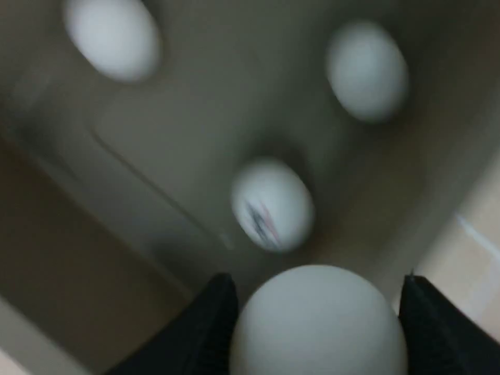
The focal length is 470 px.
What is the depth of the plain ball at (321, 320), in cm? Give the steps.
True span: about 3.4 cm
Endpoints: (238, 320), (398, 320)
Span in pixels = 398 - 238 = 160 px
Depth = focal length * true span / span in pixels = 470 * 3.4 / 160 = 10.0 cm
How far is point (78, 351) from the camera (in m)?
0.173
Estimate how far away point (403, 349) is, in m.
0.100
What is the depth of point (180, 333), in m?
0.087
